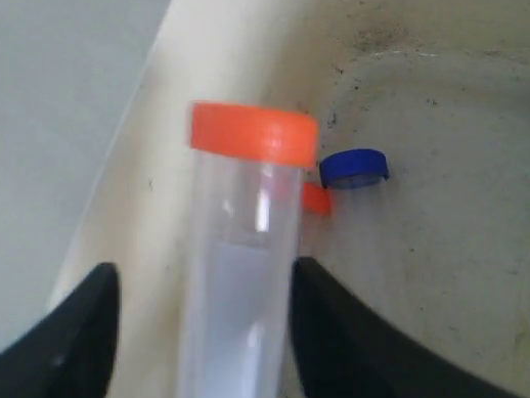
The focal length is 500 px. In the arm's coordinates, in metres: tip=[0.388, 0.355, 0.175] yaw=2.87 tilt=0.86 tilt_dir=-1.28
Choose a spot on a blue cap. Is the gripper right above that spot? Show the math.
Blue cap: at (356, 168)
Going straight down, the gripper lands at: (373, 326)
Error right in the image ≈ 0.005 m, ignoring height (the point only appears left of the landing spot because of the viewpoint)
Error up in the image ≈ 0.079 m
Image right, in the arm's axes = (cos(yaw), sin(yaw)) = (cos(2.87), sin(2.87)) = (-0.963, 0.268)
Image up, in the arm's axes = (-sin(yaw), cos(yaw)) = (-0.268, -0.963)
Move = error right × image right + error up × image up = 0.005 × (-0.963, 0.268) + 0.079 × (-0.268, -0.963) = (-0.026, -0.075) m
Target = tip + move = (0.388, 0.355) + (-0.026, -0.075) = (0.362, 0.280) m
Length of the move = √((-0.026)² + (-0.075)²) = 0.079 m
Lined up (within 0.02 m)? 0.079 ≥ 0.02, so no
